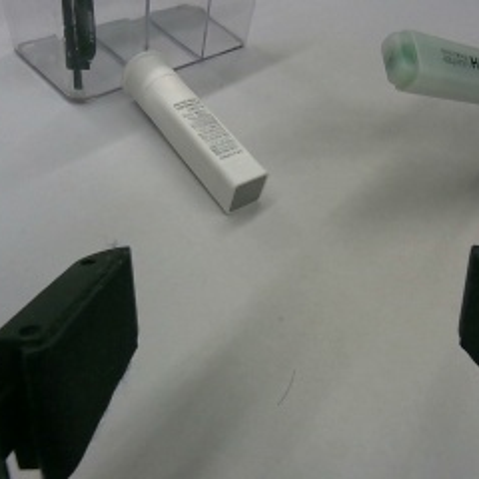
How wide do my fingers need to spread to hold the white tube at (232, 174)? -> About 0.023 m.
